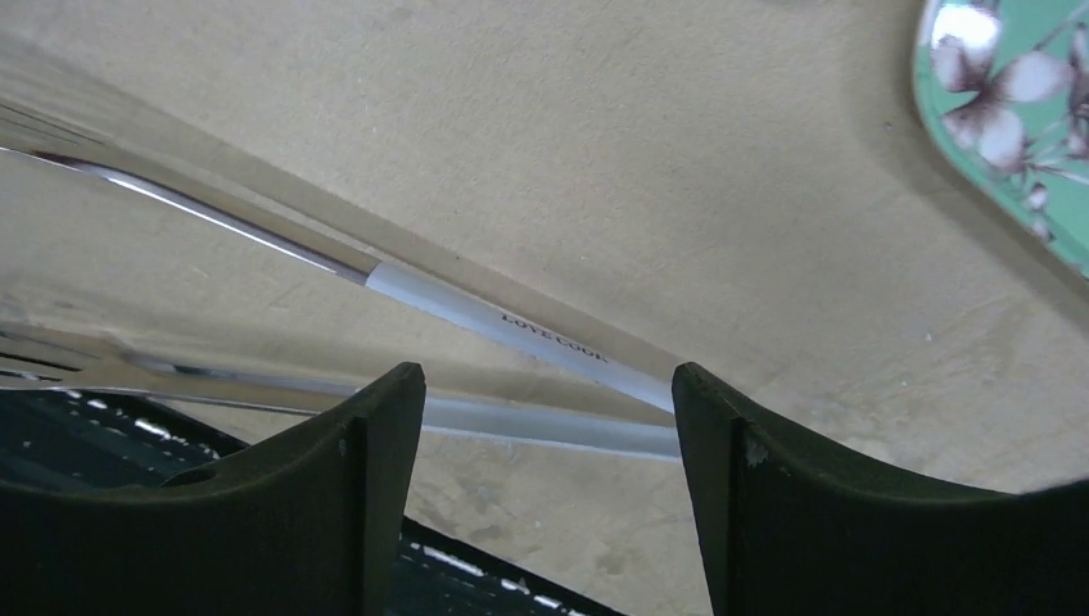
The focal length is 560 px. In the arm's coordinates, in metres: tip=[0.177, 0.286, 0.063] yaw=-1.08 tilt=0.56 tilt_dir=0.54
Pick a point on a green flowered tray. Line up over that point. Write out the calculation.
Green flowered tray: at (1003, 48)
Going straight down, the gripper lands at: (555, 309)
Gap right in the picture ~ 0.134 m
Gap up in the picture ~ 0.086 m
Picture right, in the arm's axes = (cos(yaw), sin(yaw)) = (cos(-1.08), sin(-1.08)) = (0.471, -0.882)
Picture up, in the arm's axes = (-sin(yaw), cos(yaw)) = (0.882, 0.471)
Move = gap right * picture right + gap up * picture up = 0.134 * (0.471, -0.882) + 0.086 * (0.882, 0.471) = (0.139, -0.078) m
New position = tip + move = (0.177, 0.286) + (0.139, -0.078) = (0.316, 0.208) m
Length of the move = sqrt(0.139**2 + (-0.078)**2) = 0.159 m
Lined up to begin with (within 0.02 m)? 0.159 >= 0.02, so no
